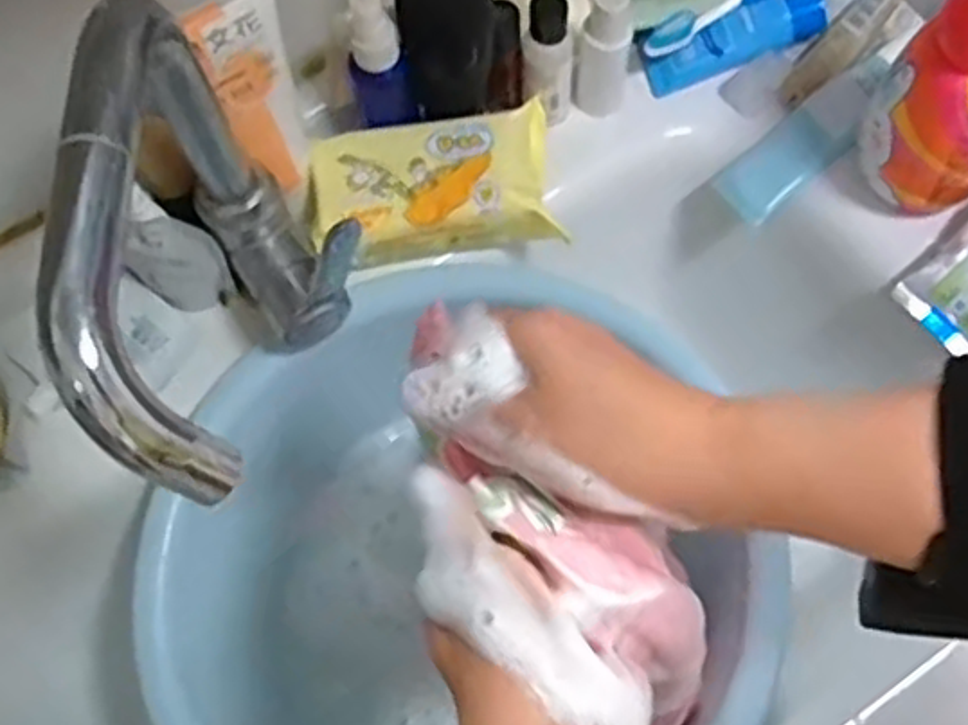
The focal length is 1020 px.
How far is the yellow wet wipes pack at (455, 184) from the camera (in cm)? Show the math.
Endpoints: (311, 212), (545, 170)
Real span ~ 12.7 cm
Span in pixels = sqrt((545 - 311)**2 + (212 - 170)**2) = 238 px
Depth = focal length * real span / span in pixels = 1020 * 12.7 / 238 = 54.4 cm
